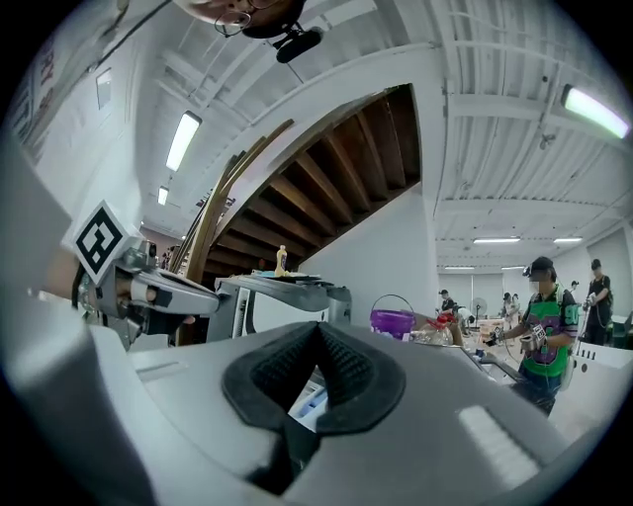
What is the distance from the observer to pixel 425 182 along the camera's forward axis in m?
1.45

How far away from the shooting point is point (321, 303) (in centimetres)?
81.9

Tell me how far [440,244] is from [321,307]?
4.07 metres

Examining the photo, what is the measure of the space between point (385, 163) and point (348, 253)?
114.7 cm

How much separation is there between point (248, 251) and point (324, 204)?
102.5 centimetres

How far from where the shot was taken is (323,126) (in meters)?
0.86

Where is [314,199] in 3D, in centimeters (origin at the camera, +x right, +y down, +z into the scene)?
(-5.5, -50.9, 149.6)

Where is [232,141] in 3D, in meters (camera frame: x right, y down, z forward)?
(-1.081, -1.335, 1.478)

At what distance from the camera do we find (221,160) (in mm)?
1710

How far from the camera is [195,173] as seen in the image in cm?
205.0

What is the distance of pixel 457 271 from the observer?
4.11 metres

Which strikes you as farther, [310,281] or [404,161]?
[404,161]

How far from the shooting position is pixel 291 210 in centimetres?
151.1

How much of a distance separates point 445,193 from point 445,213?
451 mm

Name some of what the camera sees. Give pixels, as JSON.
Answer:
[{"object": "drawer", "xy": [308, 400]}]

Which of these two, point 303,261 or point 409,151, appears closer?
point 409,151

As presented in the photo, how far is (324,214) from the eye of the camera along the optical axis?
5.717 feet

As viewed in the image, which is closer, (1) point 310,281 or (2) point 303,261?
(1) point 310,281
